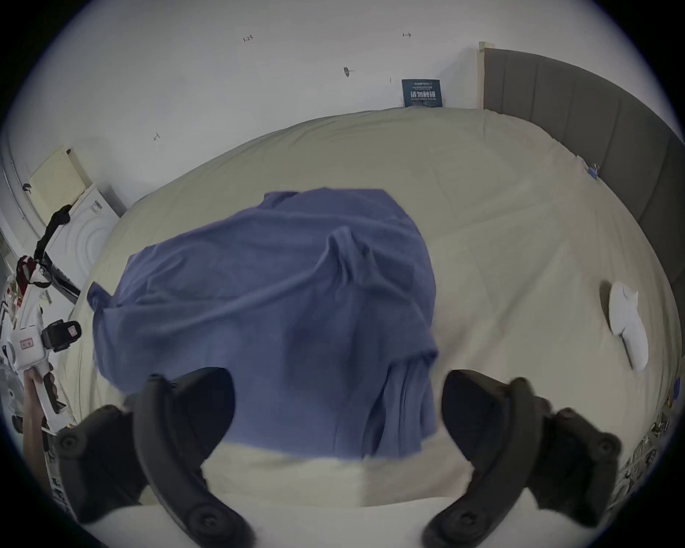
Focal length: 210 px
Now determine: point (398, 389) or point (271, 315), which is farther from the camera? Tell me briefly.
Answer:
point (271, 315)
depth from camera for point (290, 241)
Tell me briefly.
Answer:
Approximately 23 cm.
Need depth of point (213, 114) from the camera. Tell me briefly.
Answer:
62 cm from the camera.
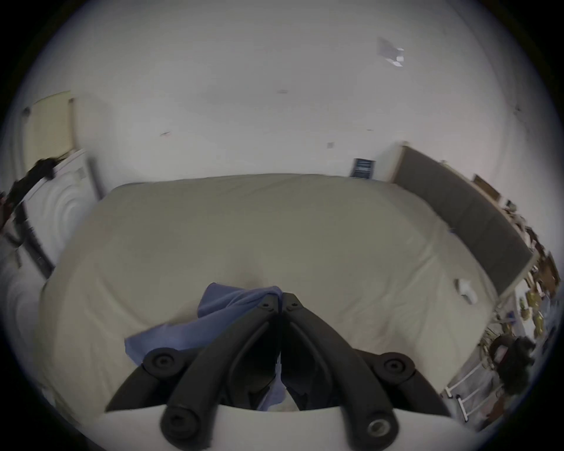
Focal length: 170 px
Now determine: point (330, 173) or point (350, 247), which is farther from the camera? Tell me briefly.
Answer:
point (330, 173)
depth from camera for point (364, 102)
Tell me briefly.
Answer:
Approximately 75 cm.
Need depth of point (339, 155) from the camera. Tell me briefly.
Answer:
97 cm from the camera.
